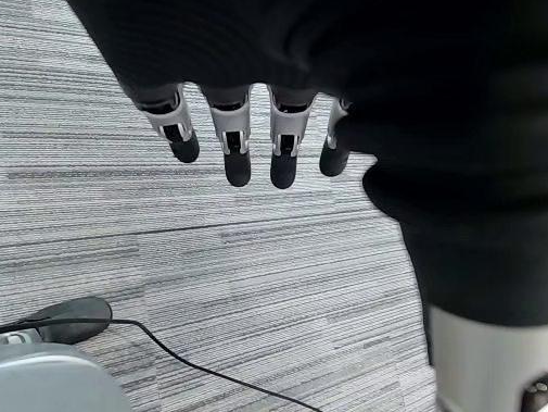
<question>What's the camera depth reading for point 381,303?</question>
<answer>0.742 meters</answer>
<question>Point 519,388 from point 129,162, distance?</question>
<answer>0.558 meters</answer>
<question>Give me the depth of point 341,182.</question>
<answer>0.746 meters</answer>
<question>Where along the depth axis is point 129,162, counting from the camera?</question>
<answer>0.539 meters</answer>
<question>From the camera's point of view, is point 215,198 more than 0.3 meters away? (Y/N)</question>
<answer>Y</answer>
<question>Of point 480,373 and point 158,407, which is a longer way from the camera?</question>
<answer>point 158,407</answer>
